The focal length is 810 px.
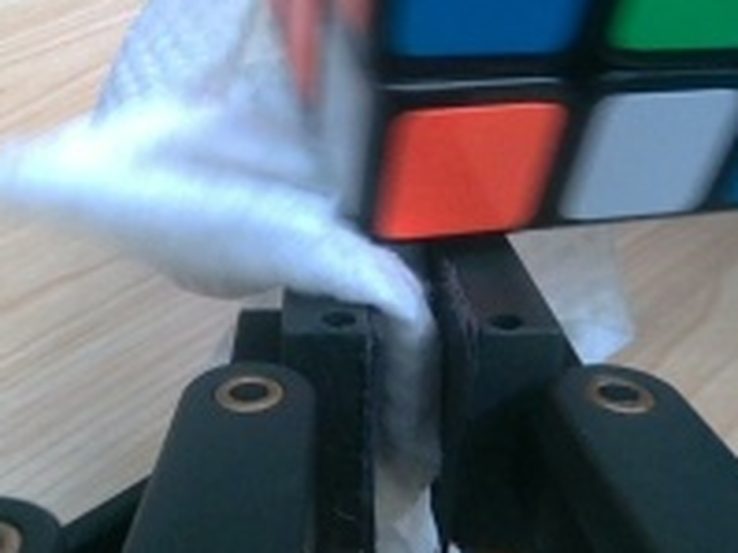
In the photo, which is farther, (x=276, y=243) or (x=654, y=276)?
(x=654, y=276)

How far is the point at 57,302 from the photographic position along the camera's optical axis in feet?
0.536

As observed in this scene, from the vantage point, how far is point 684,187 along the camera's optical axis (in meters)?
0.082

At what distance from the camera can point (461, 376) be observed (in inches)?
3.01

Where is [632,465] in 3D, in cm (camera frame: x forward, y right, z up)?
(6.2, 1.9, -1.4)

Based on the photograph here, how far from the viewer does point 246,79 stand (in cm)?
9.4

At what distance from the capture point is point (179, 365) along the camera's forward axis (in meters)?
0.159

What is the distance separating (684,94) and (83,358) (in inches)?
4.87

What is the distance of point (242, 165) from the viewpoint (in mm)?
90

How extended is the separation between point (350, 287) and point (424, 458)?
0.021m

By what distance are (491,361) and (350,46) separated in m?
0.030

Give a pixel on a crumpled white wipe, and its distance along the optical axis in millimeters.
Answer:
(213,168), 91 millimeters

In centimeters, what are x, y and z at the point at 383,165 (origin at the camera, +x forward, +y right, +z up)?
(7.1, 0.1, 1.0)

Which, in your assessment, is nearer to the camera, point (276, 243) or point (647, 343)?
point (276, 243)

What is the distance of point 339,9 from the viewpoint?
7.0cm

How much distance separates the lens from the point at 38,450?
14.5 cm

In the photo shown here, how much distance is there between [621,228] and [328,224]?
132mm

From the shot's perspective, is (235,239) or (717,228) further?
(717,228)
